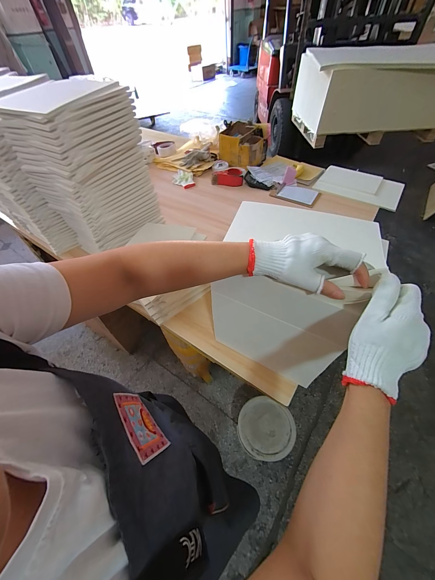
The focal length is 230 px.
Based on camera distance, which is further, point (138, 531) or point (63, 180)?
point (63, 180)

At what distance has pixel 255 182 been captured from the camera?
1.138 m

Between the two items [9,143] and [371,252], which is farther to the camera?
[9,143]

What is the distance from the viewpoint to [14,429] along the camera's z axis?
0.167 m

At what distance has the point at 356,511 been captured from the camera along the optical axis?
211mm

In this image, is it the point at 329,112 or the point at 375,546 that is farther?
the point at 329,112

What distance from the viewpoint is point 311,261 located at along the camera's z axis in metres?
0.305

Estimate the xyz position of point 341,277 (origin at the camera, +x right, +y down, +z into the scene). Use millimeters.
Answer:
(168, -16, 310)

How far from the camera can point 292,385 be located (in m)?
0.571

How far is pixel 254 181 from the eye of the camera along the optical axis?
113.8cm

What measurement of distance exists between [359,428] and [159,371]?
129.8 centimetres

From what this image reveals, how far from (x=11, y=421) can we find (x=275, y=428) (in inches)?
41.51

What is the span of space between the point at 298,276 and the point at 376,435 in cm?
19.0

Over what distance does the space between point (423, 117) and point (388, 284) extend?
2223mm

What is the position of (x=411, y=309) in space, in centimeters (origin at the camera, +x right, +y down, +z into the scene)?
(21.8, 2.1, 25.8)

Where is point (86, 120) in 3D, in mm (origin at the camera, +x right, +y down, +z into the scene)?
(-310, -402, 544)

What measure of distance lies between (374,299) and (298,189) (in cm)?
98.7

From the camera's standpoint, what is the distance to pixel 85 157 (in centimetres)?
57.1

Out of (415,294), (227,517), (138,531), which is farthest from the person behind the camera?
(227,517)

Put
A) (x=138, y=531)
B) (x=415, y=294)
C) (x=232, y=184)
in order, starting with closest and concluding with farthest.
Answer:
(x=138, y=531)
(x=415, y=294)
(x=232, y=184)

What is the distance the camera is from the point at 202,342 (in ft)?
2.140

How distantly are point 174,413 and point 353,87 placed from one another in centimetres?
222.5

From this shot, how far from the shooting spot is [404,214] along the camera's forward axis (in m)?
2.174
